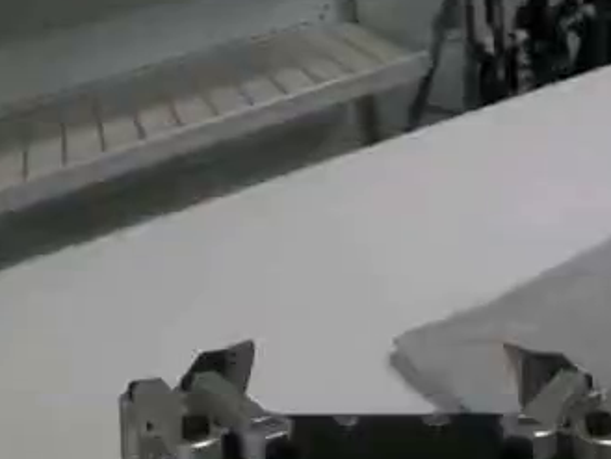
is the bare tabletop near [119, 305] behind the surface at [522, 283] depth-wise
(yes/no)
Yes
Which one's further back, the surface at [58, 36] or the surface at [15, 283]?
The surface at [58, 36]
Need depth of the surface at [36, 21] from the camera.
1140 mm
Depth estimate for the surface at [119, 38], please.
1200 mm
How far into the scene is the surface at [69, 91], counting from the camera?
1201 mm
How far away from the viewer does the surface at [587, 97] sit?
619 mm
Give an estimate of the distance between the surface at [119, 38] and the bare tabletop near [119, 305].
870 mm
